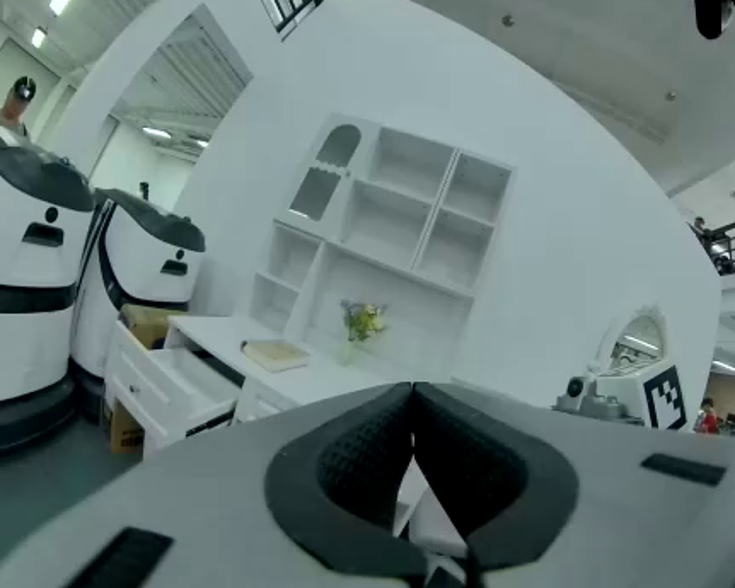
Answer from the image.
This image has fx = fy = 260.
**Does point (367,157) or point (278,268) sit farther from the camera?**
point (278,268)

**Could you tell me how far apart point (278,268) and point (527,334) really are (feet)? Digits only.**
4.6

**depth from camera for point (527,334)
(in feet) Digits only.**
3.9

